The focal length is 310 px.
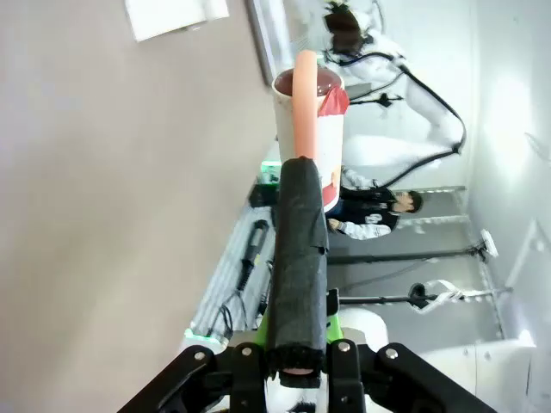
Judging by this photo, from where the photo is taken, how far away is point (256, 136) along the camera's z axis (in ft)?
2.180

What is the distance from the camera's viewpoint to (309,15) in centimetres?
245.5

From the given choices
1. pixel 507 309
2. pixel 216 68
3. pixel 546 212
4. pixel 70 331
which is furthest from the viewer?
pixel 507 309

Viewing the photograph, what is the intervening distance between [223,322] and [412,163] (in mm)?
772

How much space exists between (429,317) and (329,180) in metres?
3.225

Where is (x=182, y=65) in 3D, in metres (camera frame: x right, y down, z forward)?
(-0.130, -0.204, 0.391)

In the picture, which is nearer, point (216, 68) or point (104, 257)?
point (104, 257)

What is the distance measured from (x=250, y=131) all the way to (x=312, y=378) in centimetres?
58.6

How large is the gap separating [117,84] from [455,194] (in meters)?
4.756

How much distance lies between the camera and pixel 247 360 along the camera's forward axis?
94 millimetres

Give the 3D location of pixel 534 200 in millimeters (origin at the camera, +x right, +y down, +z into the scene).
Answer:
(2284, -100, 2082)

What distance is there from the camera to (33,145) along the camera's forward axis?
0.183 m

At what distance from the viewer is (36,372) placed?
16.4 centimetres

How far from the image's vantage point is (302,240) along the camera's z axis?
0.404 feet

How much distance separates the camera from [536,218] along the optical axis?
203.8 cm

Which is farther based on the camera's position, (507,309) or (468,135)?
(468,135)

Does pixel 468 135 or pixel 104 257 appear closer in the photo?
pixel 104 257

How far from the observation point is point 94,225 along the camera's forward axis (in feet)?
0.812

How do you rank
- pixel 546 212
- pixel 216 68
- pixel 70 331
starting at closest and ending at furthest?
pixel 70 331, pixel 216 68, pixel 546 212

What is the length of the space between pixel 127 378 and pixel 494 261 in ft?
12.618

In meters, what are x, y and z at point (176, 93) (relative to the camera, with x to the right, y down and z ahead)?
(-0.131, -0.156, 0.378)

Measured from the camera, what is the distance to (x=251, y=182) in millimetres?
628

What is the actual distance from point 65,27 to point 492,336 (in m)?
3.536
